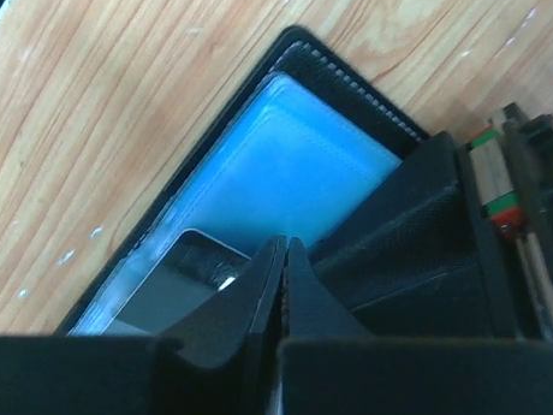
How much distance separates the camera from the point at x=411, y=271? ~14.5 cm.
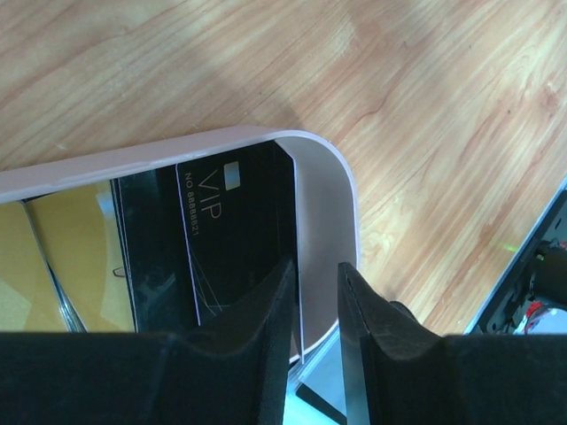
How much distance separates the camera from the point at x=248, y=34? ~16.9 cm.
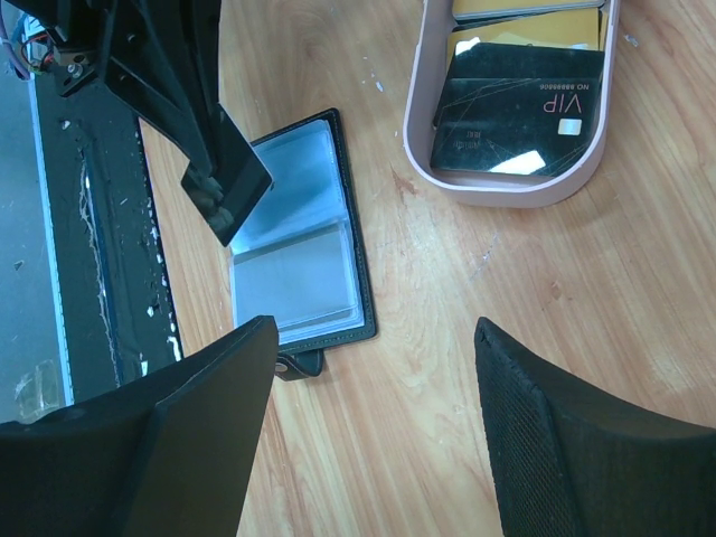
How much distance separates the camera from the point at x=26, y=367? ~44.6 cm.
